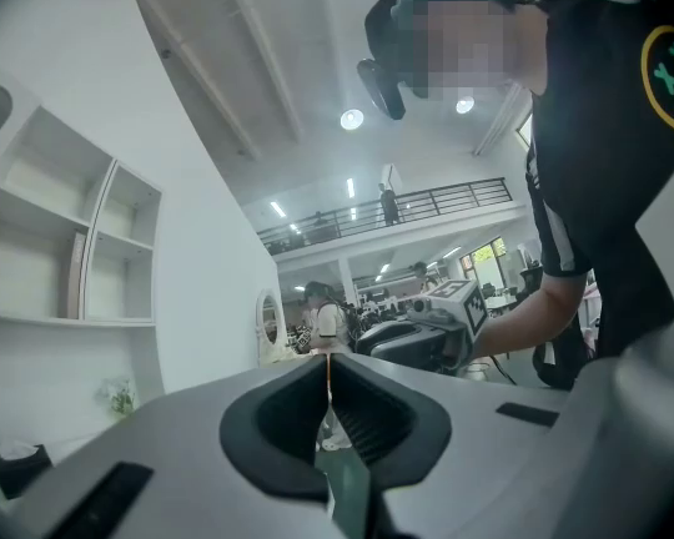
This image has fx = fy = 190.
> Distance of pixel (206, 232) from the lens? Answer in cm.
Around 142.3 centimeters.
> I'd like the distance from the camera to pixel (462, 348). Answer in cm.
Around 19.8 centimeters.
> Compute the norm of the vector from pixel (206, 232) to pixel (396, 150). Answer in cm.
Estimated: 437.0 centimeters.
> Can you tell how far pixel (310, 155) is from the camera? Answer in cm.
378.4 centimeters.
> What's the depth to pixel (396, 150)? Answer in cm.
393.1 centimeters from the camera.
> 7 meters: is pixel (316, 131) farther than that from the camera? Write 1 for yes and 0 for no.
0
